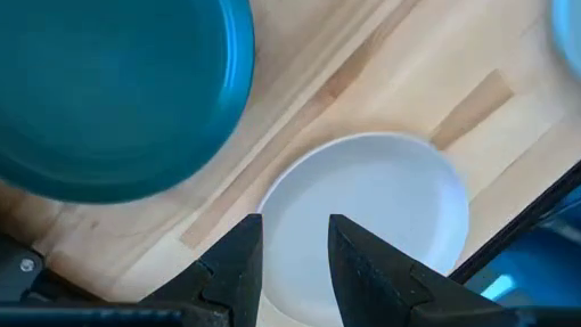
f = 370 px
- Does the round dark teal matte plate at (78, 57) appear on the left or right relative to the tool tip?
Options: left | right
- left
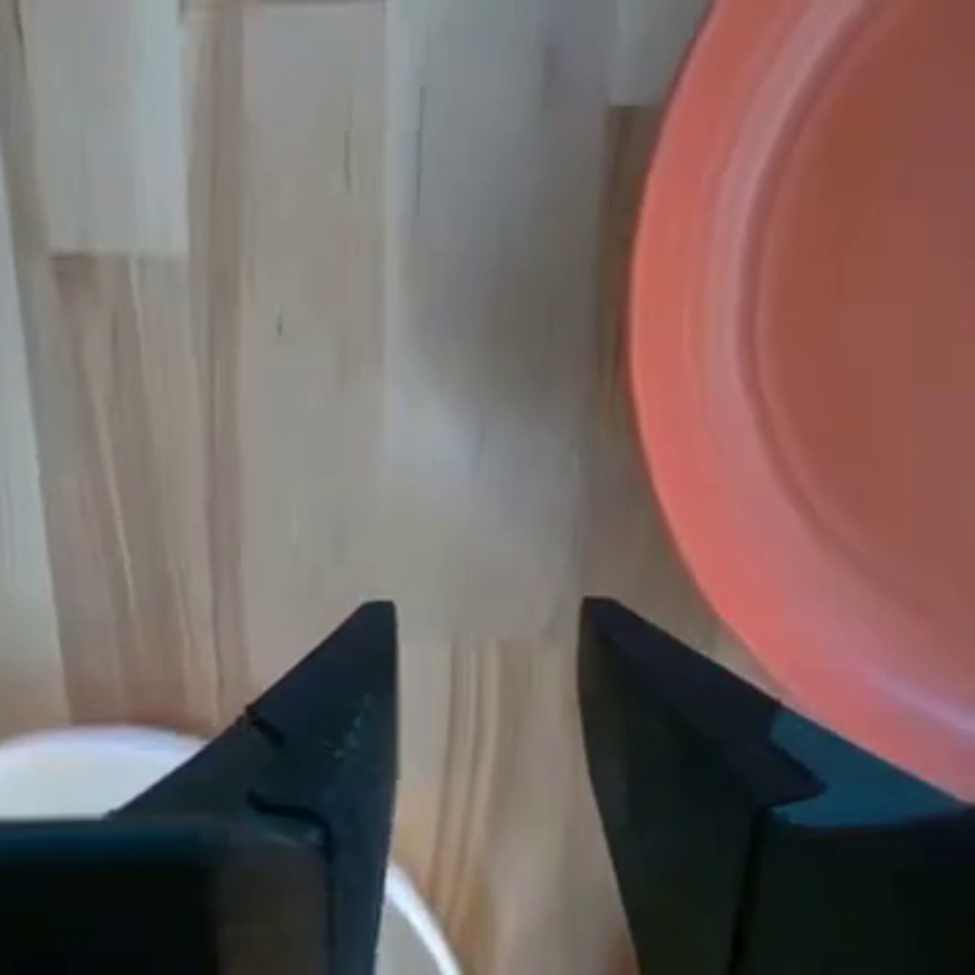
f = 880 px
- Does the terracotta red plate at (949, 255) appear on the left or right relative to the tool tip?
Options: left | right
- right
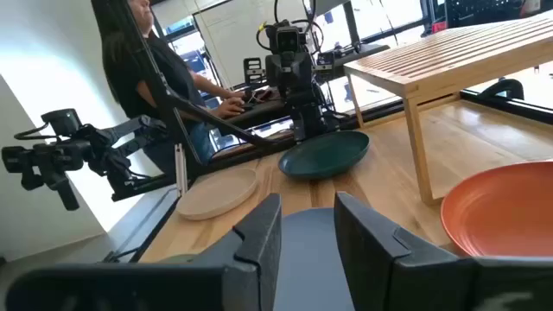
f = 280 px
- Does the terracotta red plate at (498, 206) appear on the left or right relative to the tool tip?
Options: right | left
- right
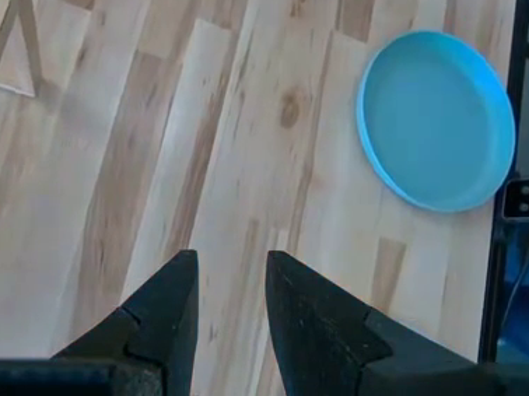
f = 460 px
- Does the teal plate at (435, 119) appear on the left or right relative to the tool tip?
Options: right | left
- right
